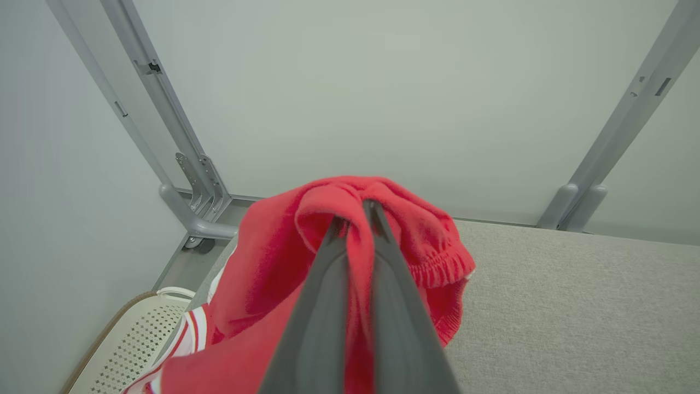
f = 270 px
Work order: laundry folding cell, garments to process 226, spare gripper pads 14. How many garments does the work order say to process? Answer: 226 garments
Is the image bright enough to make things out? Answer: Yes, the scene is evenly and brightly lit.
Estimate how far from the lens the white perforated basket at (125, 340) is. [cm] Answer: 52.7cm
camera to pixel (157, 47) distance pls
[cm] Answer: 58.5cm
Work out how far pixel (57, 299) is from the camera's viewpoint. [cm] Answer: 43.7cm
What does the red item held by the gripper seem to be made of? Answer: It looks like soft fabric.
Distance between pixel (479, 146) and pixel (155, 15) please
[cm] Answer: 75.1cm
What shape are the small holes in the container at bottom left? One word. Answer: Round
